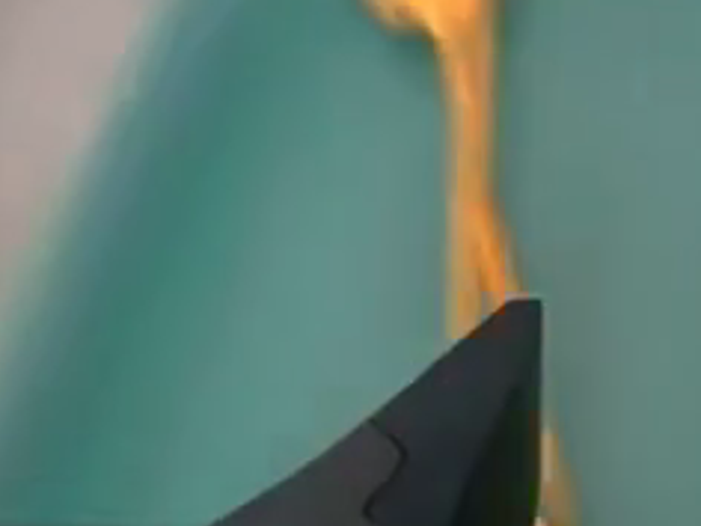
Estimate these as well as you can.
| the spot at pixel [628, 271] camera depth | 10 inches. |
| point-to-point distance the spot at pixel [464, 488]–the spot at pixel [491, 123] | 8 inches. |
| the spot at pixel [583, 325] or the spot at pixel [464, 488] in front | The spot at pixel [464, 488]. |
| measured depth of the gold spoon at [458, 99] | 11 inches. |
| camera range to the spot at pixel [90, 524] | 10 inches. |
